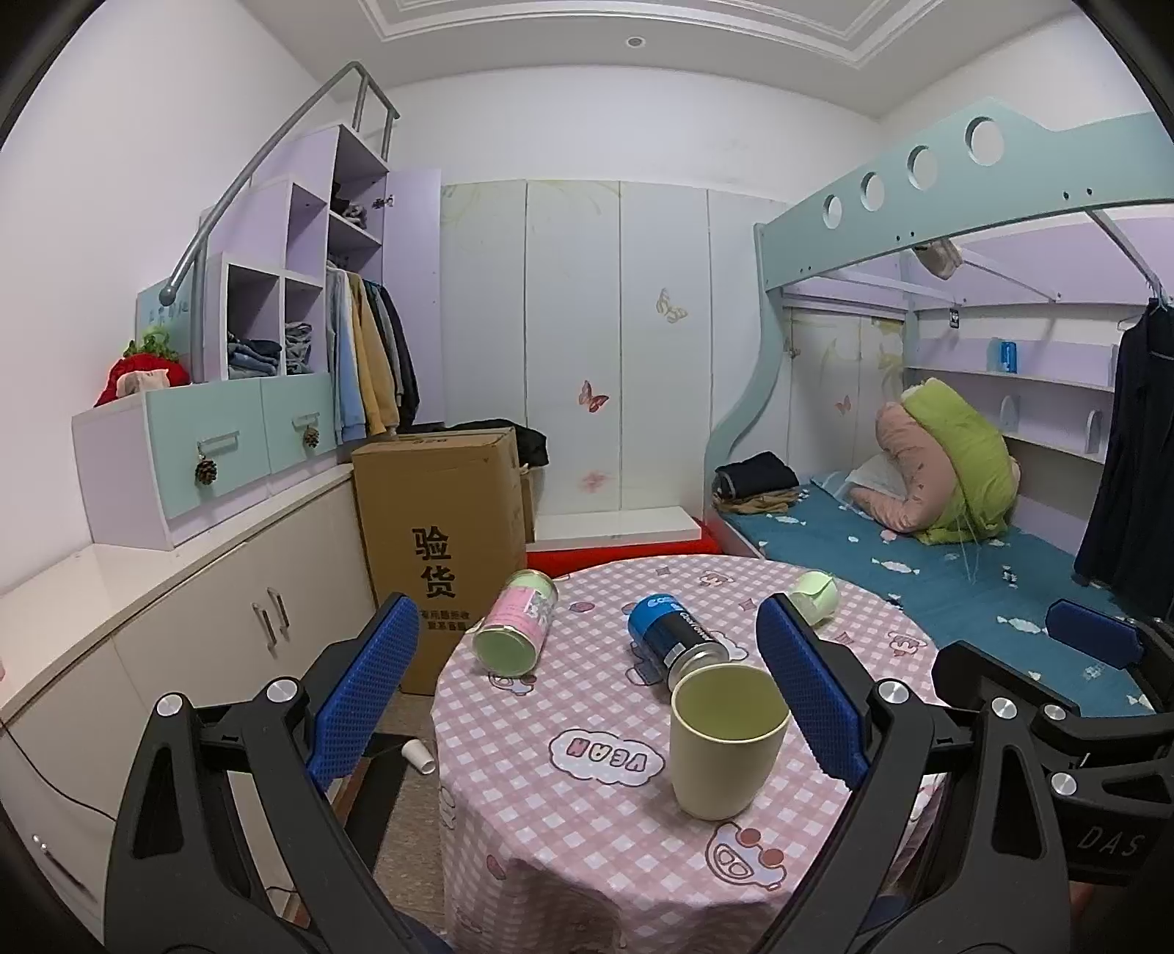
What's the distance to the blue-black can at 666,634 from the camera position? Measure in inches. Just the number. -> 16.1
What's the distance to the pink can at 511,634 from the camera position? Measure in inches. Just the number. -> 16.7
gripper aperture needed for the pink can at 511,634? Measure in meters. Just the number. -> 0.066
